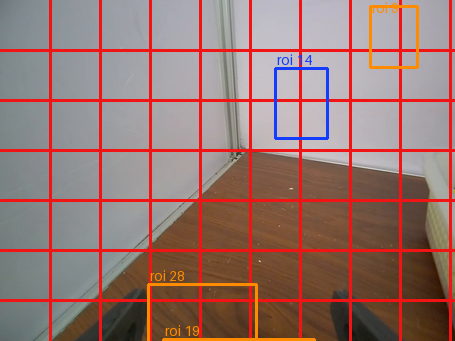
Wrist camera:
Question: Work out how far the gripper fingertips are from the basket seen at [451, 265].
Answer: 225 millimetres.

